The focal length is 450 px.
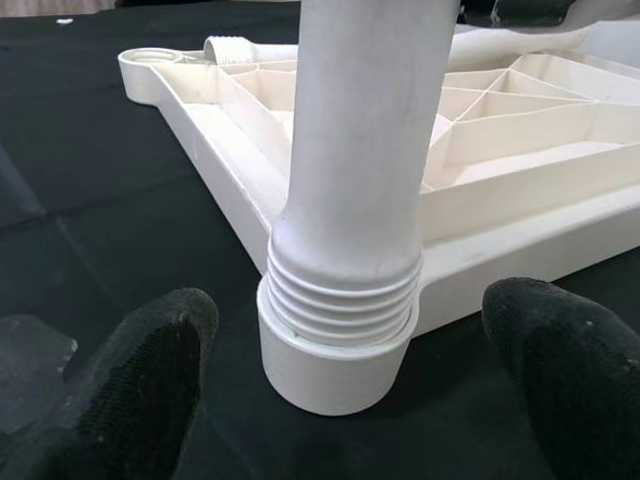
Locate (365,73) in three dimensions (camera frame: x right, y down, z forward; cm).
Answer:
(0.9, -3.4, 9.3)

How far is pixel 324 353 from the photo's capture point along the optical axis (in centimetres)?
13.7

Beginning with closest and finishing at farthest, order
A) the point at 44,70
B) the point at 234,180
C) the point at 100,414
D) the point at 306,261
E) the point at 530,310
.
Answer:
the point at 100,414 < the point at 530,310 < the point at 306,261 < the point at 234,180 < the point at 44,70

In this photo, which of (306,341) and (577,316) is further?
(306,341)

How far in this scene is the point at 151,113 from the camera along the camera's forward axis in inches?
14.62

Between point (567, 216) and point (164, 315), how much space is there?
19.0 cm

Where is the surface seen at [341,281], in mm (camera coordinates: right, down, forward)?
(5, 11, 123)

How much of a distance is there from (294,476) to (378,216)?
3.44 inches

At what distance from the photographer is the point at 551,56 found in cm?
41.1

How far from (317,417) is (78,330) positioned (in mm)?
103

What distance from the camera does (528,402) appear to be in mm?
83

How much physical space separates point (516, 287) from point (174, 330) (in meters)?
0.068

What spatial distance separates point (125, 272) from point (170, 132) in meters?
0.163

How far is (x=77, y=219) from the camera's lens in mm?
246

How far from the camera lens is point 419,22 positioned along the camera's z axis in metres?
0.090

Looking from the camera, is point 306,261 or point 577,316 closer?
point 577,316

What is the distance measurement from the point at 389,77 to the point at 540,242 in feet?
0.419

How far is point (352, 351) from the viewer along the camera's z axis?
13.8 cm

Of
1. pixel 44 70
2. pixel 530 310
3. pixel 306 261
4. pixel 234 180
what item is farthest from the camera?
pixel 44 70

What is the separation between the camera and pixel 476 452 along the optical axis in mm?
155

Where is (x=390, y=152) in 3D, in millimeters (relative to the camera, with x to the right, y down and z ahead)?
(16, -20, 104)

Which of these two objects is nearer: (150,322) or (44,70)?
(150,322)

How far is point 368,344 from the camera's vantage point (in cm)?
13.8
